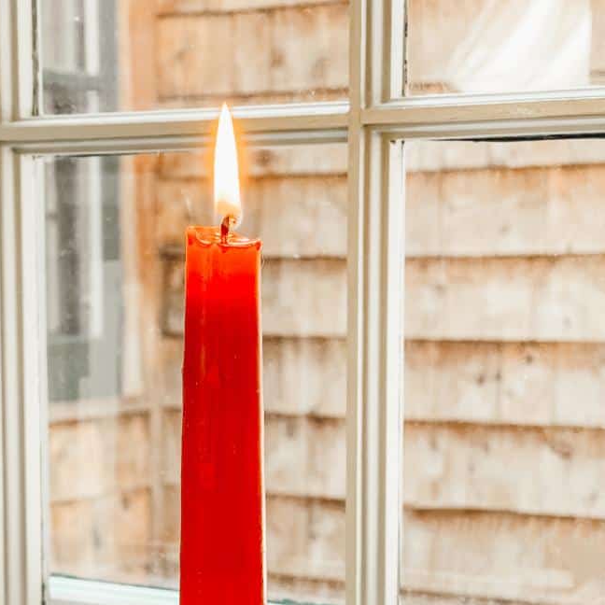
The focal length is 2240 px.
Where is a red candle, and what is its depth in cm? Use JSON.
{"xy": [220, 499], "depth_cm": 59.7}
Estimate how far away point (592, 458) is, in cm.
82.3
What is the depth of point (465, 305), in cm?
84.5
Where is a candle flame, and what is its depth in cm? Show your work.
Position in the image: (226, 171)
Opposite edges: (224, 104), (232, 224)
Size in pixels = √((232 - 224)² + (224 - 104)²) = 120 px
Physical size ≈ 3.3 cm
Depth = focal length · physical size / size in pixels = 2240 · 3.3 / 120 = 61.6 cm
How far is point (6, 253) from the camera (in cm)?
93.4
